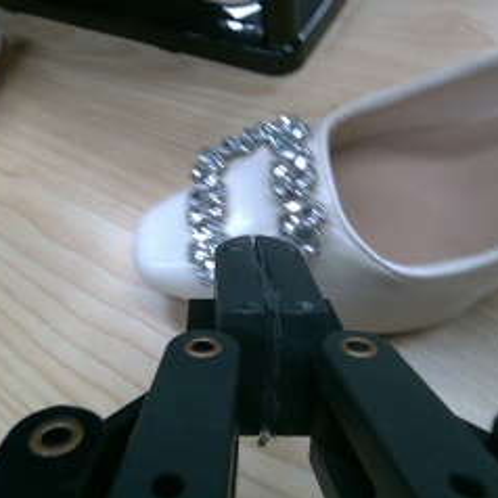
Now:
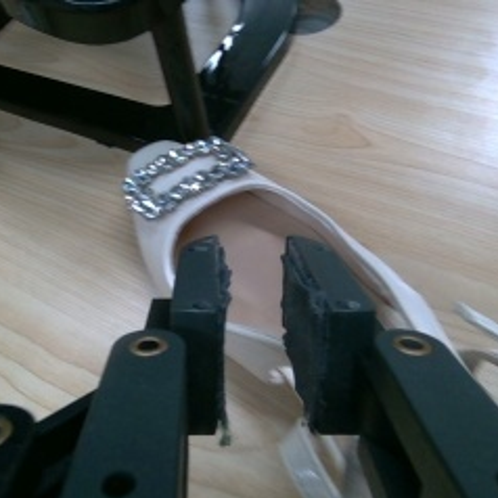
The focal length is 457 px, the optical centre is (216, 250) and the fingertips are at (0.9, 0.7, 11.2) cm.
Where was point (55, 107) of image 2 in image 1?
[113, 10]
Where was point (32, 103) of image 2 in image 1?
[86, 6]
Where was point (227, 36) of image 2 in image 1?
out of view
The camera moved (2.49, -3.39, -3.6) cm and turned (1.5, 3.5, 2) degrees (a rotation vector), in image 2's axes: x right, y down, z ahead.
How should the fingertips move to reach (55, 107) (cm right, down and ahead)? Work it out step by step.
In image 1: (113, 10)
Lens distortion: small
With the camera's turn undone = (113, 10) rotated by (-1.5, -3.5, -2) degrees = (77, 26)
Disparity in y = 26 − 107 = -81 px
Pixels from centre = 26 − 250 = -224 px
Depth = (focal length × move down − pixels from centre × move ahead) / disparity = (457 × (-3.39) − (-224) × (-3.6)) / (-81) = (-1549.23 − 806.4) / (-81) = -2355.63 / (-81) = 29.1 cm
Right of the camera = (x − centre x) × depth / focal length = (55 − 216) × 29.1 / 457 = -10.3 cm
Down from the camera = (y − centre y) × depth / focal length = (107 − 250) × 29.1 / 457 = -9.1 cm
Offset = (right, down, depth) − fingertips = (-10.3, -9.1, 29.1) − (0.9, 0.7, 11.2) = (-11.2, -9.8, 17.9) cm
Between the fingers? no
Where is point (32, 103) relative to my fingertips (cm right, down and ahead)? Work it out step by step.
In image 1: (86, 6)
Lens distortion: small
With the camera's turn undone = (86, 6) rotated by (-1.5, -3.5, -2) degrees = (49, 22)
Disparity in y = 22 − 103 = -81 px
Pixels from centre = 22 − 250 = -228 px
Depth = (focal length × move down − pixels from centre × move ahead) / disparity = (457 × (-3.39) − (-228) × (-3.6)) / (-81) = (-1549.23 − 820.8) / (-81) = -2370.03 / (-81) = 29.3 cm
Right of the camera = (x − centre x) × depth / focal length = (32 − 216) × 29.3 / 457 = -11.8 cm
Down from the camera = (y − centre y) × depth / focal length = (103 − 250) × 29.3 / 457 = -9.4 cm
Offset = (right, down, depth) − fingertips = (-11.8, -9.4, 29.3) − (0.9, 0.7, 11.2) = (-12.7, -10.1, 18.1) cm
Between the fingers? no
